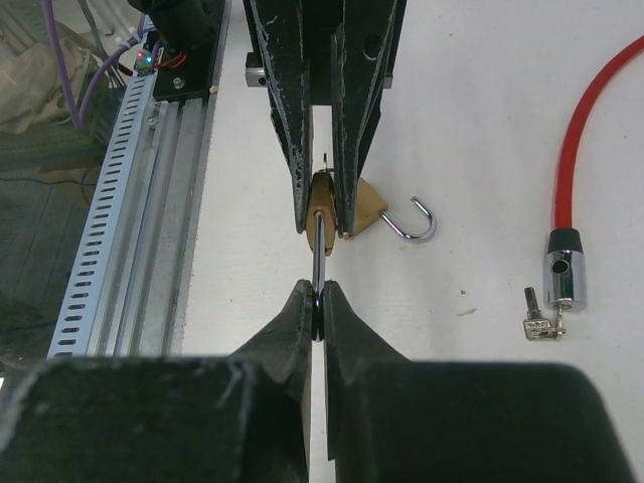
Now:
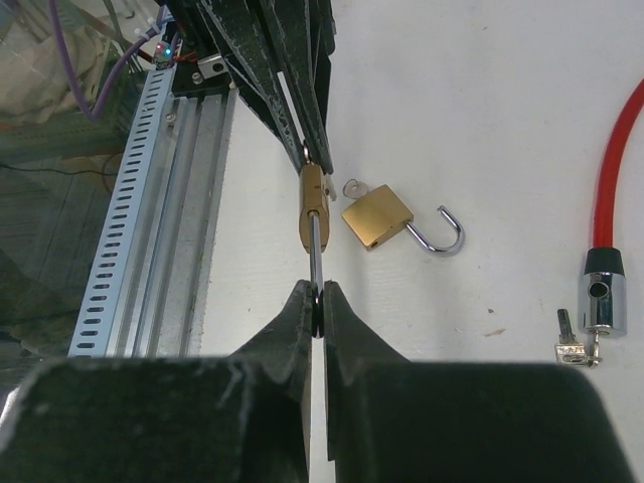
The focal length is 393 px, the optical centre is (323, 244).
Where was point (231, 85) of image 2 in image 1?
[212, 89]
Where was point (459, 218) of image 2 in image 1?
[431, 207]
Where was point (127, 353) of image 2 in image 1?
[109, 348]
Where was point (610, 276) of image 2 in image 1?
[570, 253]
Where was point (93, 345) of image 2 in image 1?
[74, 342]
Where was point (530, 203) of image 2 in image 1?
[497, 192]
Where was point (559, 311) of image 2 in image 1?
[526, 289]
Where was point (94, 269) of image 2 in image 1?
[75, 268]
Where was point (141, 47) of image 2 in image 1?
[121, 58]
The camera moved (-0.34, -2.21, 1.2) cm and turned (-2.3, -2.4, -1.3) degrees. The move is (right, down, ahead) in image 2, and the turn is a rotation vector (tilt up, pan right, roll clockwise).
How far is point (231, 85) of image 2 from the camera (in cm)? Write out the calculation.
Same point in image 1: (212, 89)
Lens distortion: small
Corrected for the turn = (212, 89) rotated by (2.3, 2.4, 1.3) degrees = (232, 70)
Disparity in y = 70 - 85 = -15 px
Pixels from centre = 70 - 244 = -174 px
Depth = (focal length * move down - pixels from centre * move ahead) / disparity = (393 * (-2.21) - (-174) * 1.2) / (-15) = (-868.53 - (-208.8)) / (-15) = -659.73 / (-15) = 44.0 cm
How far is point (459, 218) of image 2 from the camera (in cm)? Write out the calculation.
Same point in image 1: (431, 207)
Lens distortion: small
Corrected for the turn = (431, 207) rotated by (2.3, 2.4, 1.3) degrees = (450, 193)
Disparity in y = 193 - 218 = -25 px
Pixels from centre = 193 - 244 = -51 px
Depth = (focal length * move down - pixels from centre * move ahead) / disparity = (393 * (-2.21) - (-51) * 1.2) / (-25) = (-868.53 - (-61.2)) / (-25) = -807.33 / (-25) = 32.3 cm
